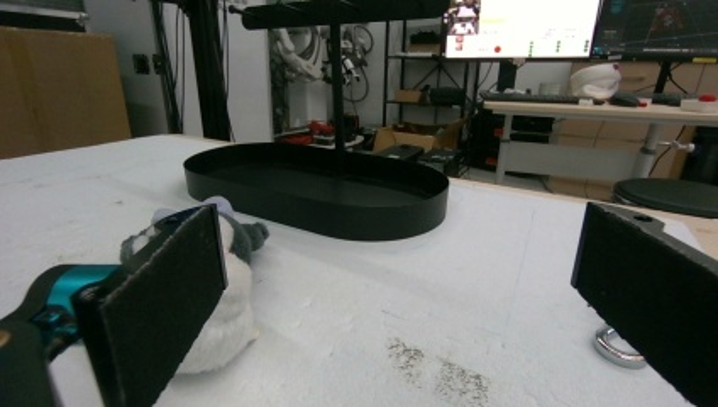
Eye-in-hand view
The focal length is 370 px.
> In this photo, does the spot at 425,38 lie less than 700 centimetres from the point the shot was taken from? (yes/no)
yes
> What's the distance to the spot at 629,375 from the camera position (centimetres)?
~16.9 centimetres
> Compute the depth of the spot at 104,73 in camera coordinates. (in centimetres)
~184.9 centimetres
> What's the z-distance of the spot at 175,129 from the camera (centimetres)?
~189.0 centimetres
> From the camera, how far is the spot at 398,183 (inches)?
~16.6 inches
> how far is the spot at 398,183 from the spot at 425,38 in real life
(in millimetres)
~2927 millimetres
